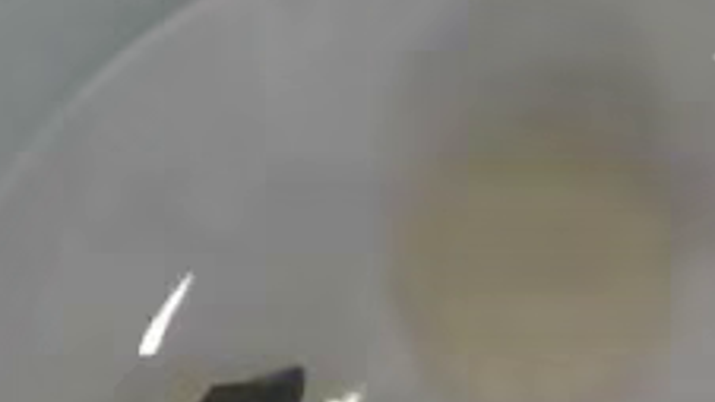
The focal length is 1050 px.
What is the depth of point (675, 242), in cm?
30.4
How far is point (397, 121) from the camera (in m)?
0.28
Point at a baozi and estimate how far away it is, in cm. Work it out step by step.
Pixel: (533, 270)
Edges: (397, 272), (669, 272)
Size in pixels = 669 - 397 = 272 px
Actual size ≈ 8.0 cm
Depth = focal length * actual size / size in pixels = 1050 * 8.0 / 272 = 30.9 cm
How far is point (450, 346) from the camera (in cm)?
29.0
